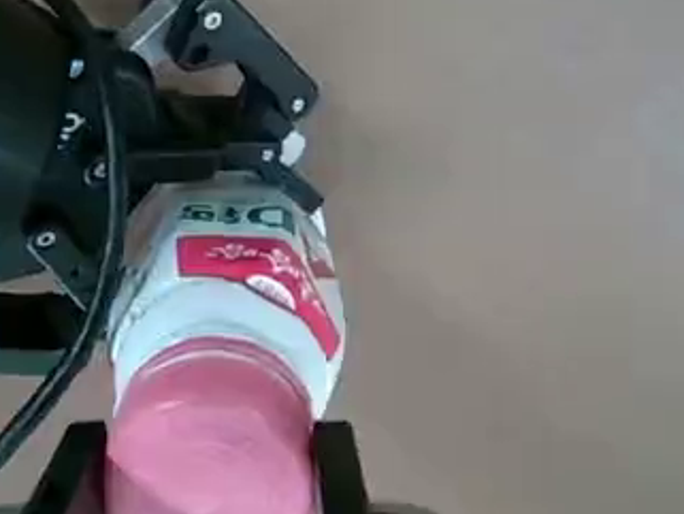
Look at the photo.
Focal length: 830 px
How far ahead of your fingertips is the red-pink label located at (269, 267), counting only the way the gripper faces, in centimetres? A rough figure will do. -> Still 4 centimetres.
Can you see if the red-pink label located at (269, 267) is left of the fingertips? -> no
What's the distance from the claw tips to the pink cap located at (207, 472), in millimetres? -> 9 millimetres, roughly.
